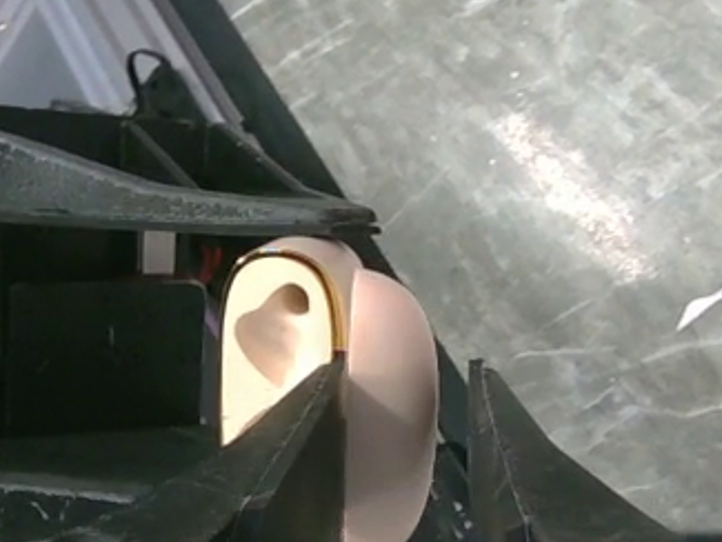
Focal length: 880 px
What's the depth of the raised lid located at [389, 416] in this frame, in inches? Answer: 5.7 inches.
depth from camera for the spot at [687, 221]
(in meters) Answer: 0.373 meters.
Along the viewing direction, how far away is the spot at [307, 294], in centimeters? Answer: 15.6 centimeters.
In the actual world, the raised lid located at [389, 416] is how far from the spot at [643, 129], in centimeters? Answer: 28.6 centimeters.
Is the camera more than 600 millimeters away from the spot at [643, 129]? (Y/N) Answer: N.
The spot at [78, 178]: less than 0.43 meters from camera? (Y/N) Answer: Y.
